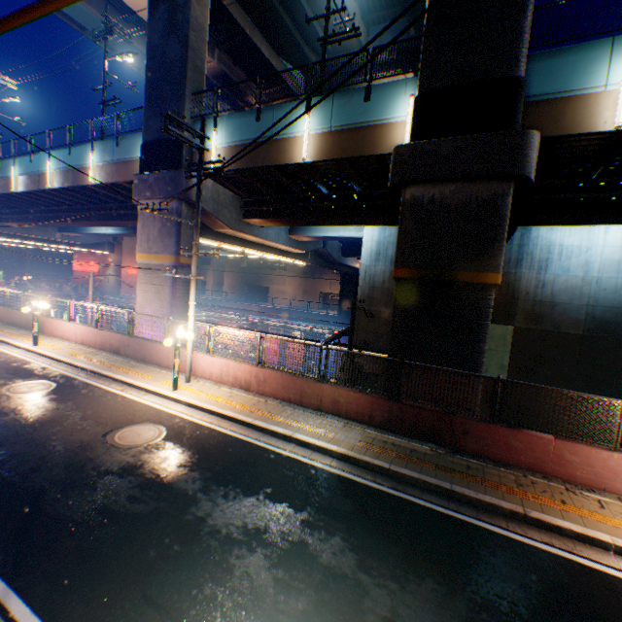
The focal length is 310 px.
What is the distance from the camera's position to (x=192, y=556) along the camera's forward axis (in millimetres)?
4930

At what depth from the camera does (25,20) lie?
1.13 metres

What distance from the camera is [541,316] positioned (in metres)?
16.8

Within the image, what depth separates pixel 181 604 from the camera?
13.8ft

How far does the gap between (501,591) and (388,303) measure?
54.2 feet

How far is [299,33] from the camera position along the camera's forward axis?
24422 millimetres

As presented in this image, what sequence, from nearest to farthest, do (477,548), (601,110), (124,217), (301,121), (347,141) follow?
(477,548) < (601,110) < (347,141) < (301,121) < (124,217)

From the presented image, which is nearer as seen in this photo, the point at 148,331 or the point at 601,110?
the point at 601,110

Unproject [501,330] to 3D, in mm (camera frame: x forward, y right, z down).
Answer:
(17688, 10861, 1133)

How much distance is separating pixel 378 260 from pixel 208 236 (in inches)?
426

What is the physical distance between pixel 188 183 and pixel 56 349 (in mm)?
10392

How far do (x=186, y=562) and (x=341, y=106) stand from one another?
14377mm

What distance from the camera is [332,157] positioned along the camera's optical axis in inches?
491

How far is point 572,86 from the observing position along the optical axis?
9.10 m

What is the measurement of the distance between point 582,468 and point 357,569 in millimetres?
6302

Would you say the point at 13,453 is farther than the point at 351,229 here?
No

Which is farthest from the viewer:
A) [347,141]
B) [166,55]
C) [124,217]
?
[124,217]

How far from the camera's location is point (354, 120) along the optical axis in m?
12.0

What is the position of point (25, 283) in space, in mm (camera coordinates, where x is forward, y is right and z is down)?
(38688, -35484, -3446)

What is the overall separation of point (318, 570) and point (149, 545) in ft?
9.06

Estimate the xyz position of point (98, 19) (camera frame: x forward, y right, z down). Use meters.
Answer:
(23.91, -16.32, -22.37)

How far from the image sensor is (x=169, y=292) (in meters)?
15.9

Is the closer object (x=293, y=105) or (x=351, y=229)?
(x=293, y=105)
